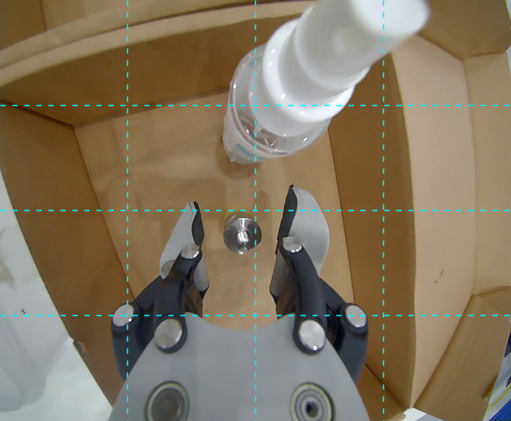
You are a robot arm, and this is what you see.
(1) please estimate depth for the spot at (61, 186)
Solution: 11.7cm.
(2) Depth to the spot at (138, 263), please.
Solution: Depth: 16.0cm.
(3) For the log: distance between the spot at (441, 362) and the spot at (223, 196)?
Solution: Straight line: 29.0cm.
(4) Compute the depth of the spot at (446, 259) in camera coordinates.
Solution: About 15.6cm from the camera.
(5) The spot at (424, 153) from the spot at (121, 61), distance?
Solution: That's roughly 18.7cm.
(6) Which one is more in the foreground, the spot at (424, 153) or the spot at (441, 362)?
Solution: Pretty sure it's the spot at (424, 153).
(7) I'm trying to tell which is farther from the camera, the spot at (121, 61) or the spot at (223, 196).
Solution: That would be the spot at (223, 196).
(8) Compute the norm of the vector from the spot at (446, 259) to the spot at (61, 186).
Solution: They're about 30.5cm apart.
